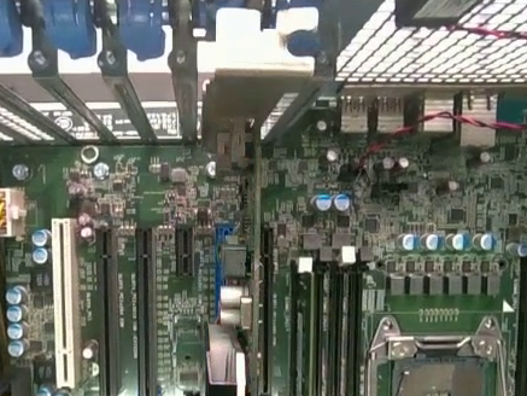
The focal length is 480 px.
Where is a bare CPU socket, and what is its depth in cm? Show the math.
Pixel: (437, 395)
Endpoints: (366, 391), (501, 391)
Span in pixels = 501 - 366 = 135 px
Actual span: about 7.5 cm
Distance from the camera = focal length * actual span / span in pixels = 480 * 7.5 / 135 = 26.7 cm
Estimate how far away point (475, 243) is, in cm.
24.8
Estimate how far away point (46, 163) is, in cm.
24.5
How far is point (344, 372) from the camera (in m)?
0.255
